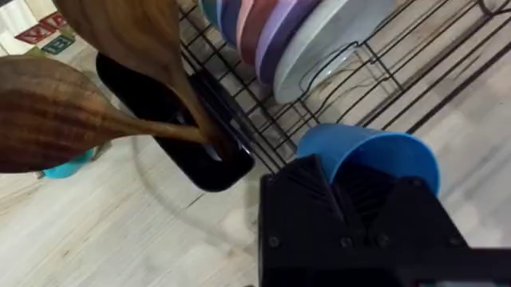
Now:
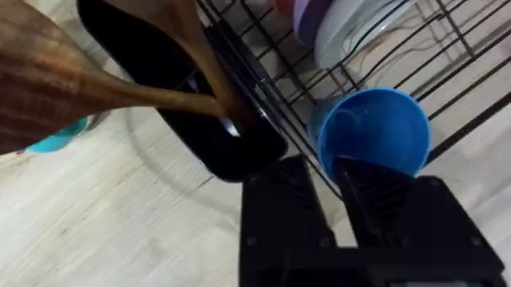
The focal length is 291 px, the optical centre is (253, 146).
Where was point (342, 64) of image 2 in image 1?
[301, 99]
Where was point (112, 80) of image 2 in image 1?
[124, 117]
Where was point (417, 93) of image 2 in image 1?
[365, 120]
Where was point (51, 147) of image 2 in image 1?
[63, 174]
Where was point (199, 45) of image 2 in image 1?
[185, 90]
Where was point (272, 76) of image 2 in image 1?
[246, 111]
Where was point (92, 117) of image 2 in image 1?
[96, 149]
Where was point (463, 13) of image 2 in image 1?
[390, 58]
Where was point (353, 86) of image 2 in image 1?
[311, 116]
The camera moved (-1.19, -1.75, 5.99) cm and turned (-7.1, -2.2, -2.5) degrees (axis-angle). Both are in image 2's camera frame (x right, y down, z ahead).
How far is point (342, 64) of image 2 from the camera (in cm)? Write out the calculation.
Match in image 1: (301, 99)
Lens distortion: small
Corrected for the turn = (301, 99) rotated by (7.1, 2.2, 2.5) degrees = (317, 63)
Parallax in x = 317 - 342 = -25 px
Pixels from centre = 317 - 253 = 64 px
Depth = (focal length × move right - pixels from centre × move ahead) / parallax = (291 × (-1.19) - 64 × 5.99) / (-25) = (-346.29 - 383.36) / (-25) = -729.65 / (-25) = 29.2 cm
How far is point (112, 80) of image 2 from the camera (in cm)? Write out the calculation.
Match in image 1: (124, 117)
Lens distortion: small
Corrected for the turn = (124, 117) rotated by (7.1, 2.2, 2.5) degrees = (137, 75)
Parallax in x = 137 - 112 = 25 px
Pixels from centre = 137 - 253 = -116 px
Depth = (focal length × move right - pixels from centre × move ahead) / parallax = (291 × (-1.19) - (-116) × 5.99) / 25 = (-346.29 - (-694.84)) / 25 = 348.55 / 25 = 13.9 cm
